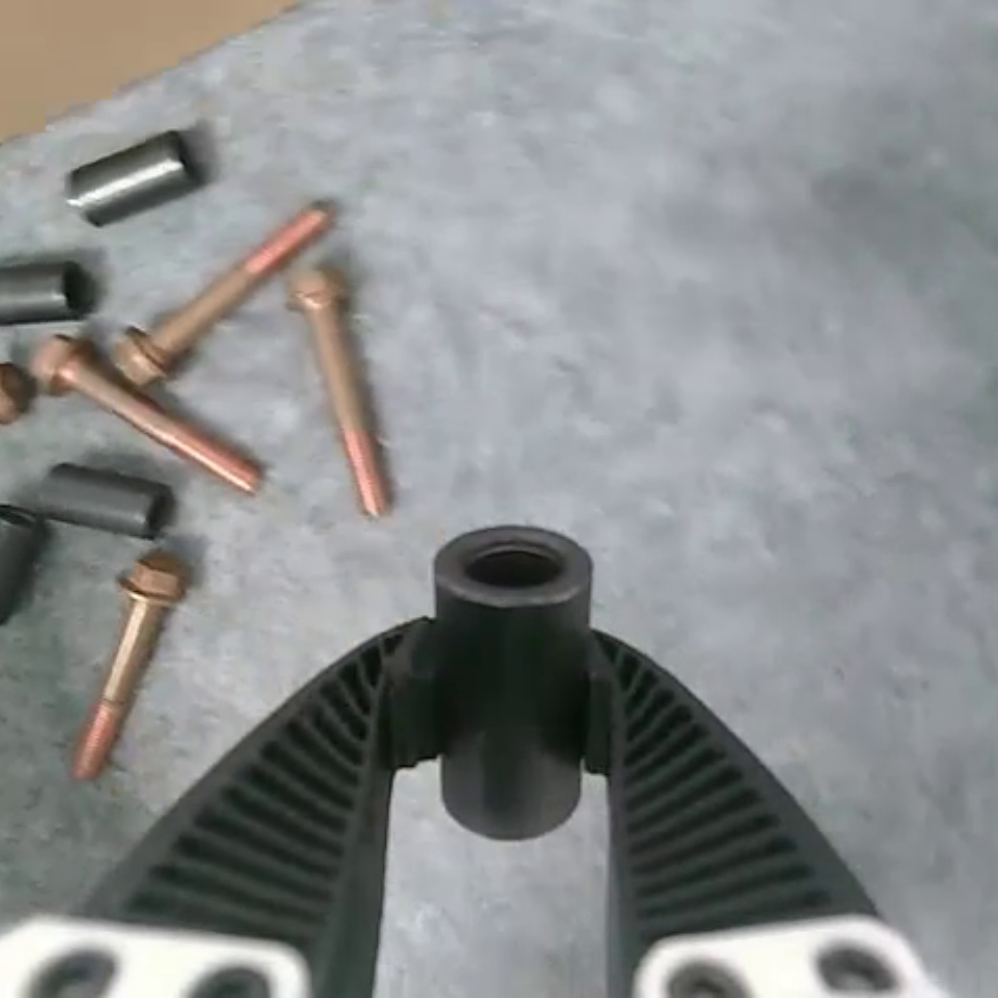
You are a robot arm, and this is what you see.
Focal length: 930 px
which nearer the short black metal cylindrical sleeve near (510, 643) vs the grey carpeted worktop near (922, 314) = short black metal cylindrical sleeve
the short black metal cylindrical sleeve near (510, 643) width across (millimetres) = 19
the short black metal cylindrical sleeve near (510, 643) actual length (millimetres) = 44
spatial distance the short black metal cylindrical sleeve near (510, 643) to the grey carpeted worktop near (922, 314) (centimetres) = 20.0
